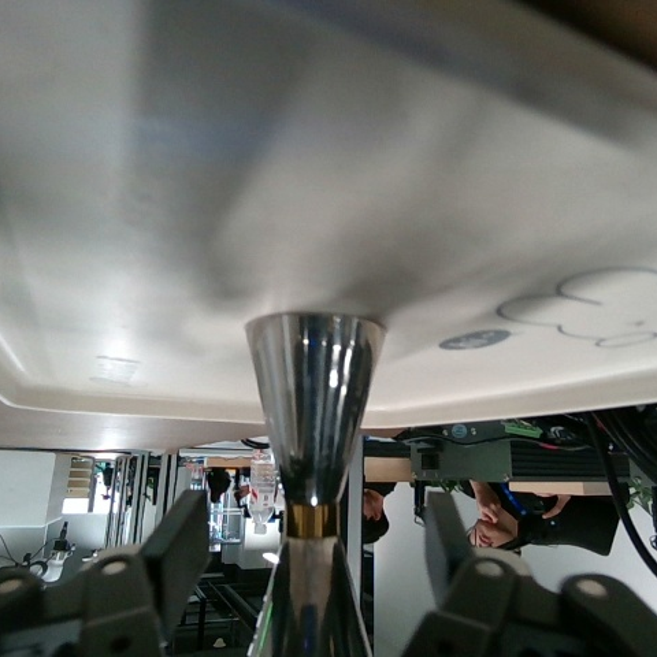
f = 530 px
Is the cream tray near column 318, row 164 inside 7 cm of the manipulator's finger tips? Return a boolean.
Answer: false
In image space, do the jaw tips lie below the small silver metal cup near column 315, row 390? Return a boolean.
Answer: true
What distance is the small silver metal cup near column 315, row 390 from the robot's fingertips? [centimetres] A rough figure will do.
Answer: 5
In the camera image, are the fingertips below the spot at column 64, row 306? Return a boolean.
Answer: true
